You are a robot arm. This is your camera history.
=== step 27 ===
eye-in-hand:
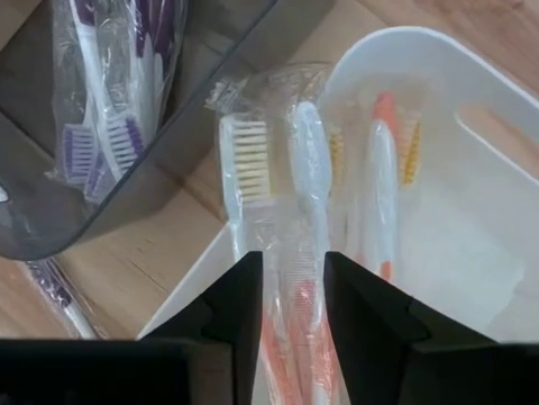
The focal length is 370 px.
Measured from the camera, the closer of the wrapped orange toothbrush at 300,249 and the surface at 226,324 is the surface at 226,324.
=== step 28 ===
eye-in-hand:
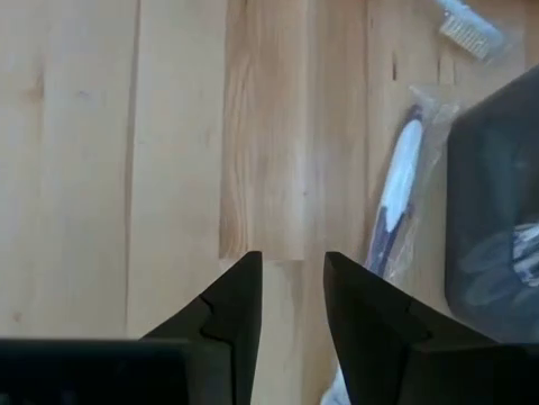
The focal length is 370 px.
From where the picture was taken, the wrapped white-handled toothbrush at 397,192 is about 0.191 metres away.
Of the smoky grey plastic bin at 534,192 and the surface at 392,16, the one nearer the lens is the smoky grey plastic bin at 534,192.
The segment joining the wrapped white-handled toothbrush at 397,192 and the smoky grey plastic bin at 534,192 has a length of 0.058 metres.
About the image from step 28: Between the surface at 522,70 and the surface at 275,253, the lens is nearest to the surface at 275,253.
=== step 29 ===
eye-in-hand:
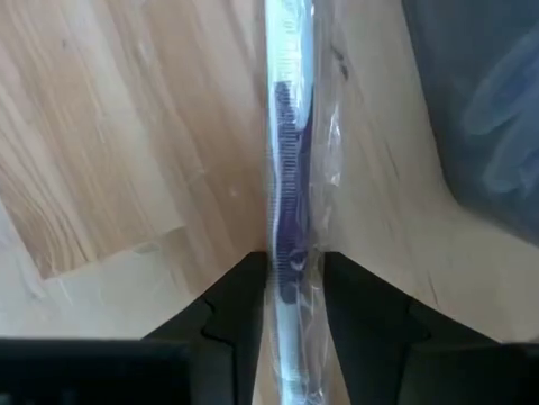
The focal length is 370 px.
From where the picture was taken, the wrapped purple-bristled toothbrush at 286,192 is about 0.104 metres away.
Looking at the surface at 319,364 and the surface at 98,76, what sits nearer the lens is the surface at 98,76.
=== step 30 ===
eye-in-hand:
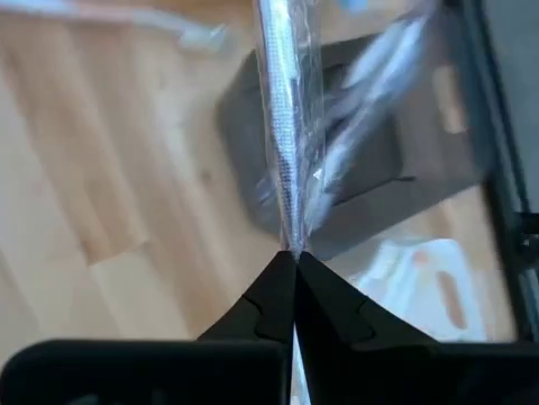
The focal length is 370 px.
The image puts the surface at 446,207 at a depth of 0.398 metres.
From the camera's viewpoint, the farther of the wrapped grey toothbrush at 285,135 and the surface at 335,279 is the wrapped grey toothbrush at 285,135.
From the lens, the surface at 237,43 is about 0.290 metres away.
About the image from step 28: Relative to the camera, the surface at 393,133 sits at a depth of 0.200 metres.
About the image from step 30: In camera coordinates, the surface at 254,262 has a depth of 0.301 metres.
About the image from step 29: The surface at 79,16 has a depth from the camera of 0.092 metres.
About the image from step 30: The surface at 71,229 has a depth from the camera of 0.242 metres.
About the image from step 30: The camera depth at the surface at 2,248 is 0.225 metres.
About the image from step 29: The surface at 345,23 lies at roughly 0.100 metres from the camera.
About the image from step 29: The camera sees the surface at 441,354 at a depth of 0.050 metres.
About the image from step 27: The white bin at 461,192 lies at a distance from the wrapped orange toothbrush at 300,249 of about 0.109 metres.
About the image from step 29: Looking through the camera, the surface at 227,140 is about 0.102 metres away.
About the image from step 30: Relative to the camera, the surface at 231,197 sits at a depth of 0.291 metres.
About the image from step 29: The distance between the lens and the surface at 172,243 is 0.104 metres.
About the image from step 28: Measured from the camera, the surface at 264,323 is 0.183 metres away.
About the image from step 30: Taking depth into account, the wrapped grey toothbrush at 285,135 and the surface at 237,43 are 0.213 metres apart.
